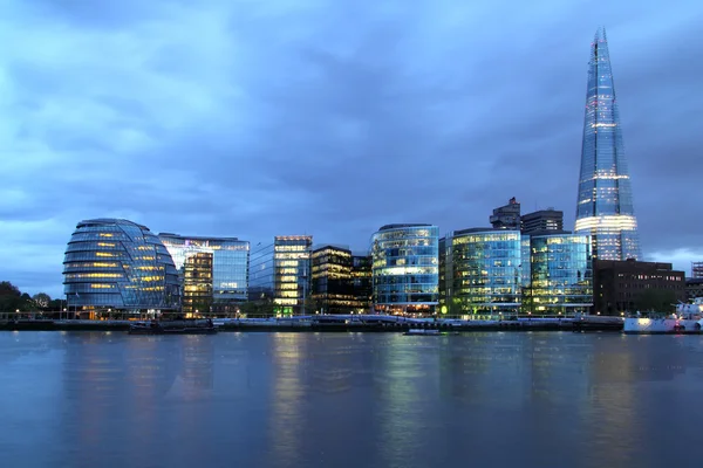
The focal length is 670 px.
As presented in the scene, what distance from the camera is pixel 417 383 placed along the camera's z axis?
5122cm

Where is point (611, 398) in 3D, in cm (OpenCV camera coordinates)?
(1692, 1073, 4375)

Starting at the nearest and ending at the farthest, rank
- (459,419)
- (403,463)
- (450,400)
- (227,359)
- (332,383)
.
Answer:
(403,463)
(459,419)
(450,400)
(332,383)
(227,359)

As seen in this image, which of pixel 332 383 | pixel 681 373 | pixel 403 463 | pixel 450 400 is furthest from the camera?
pixel 681 373

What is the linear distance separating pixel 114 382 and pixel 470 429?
99.2 feet

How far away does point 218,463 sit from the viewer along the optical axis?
25.8 metres

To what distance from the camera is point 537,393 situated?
45.8 meters

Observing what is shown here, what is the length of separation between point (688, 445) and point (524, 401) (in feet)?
41.6

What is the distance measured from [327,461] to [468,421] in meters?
11.1

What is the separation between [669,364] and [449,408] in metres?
45.2

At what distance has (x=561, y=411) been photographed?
38.3 metres

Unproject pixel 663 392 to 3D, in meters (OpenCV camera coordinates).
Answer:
(22.17, 11.27, 47.66)

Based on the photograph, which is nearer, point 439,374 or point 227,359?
point 439,374

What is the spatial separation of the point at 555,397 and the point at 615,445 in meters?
15.0

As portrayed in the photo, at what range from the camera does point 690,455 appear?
91.5ft

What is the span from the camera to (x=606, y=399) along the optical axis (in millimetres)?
43188

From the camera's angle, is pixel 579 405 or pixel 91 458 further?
pixel 579 405

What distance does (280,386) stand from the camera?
4875cm

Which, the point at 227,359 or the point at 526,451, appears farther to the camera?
the point at 227,359

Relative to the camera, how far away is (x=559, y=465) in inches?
1014

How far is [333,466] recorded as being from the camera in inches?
999

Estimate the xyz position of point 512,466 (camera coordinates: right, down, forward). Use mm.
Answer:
(6147, 8875, 25609)

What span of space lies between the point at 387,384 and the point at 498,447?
21.8 metres
